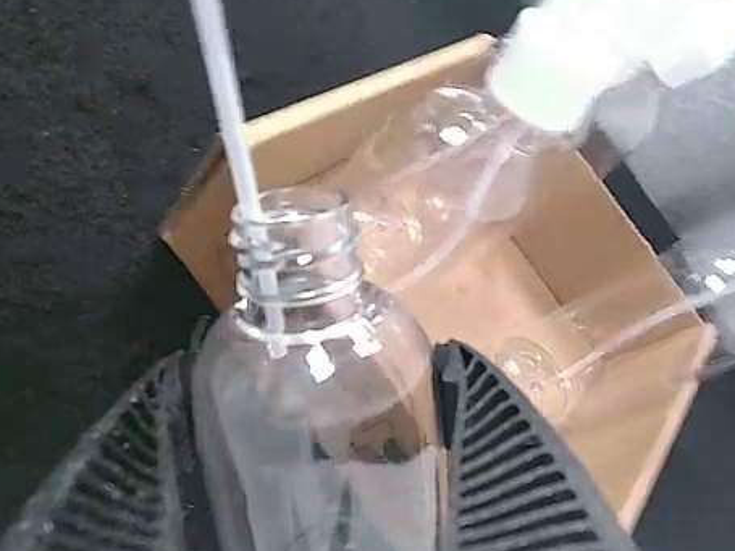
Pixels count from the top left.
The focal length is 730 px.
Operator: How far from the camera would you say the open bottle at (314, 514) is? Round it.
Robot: Roughly 5 inches
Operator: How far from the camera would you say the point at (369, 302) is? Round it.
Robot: Roughly 5 inches
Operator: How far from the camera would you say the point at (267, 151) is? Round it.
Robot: Roughly 8 inches
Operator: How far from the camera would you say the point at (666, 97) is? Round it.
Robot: Roughly 15 inches
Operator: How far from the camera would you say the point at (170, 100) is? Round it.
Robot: Roughly 10 inches
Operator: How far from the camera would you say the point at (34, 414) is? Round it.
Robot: Roughly 7 inches
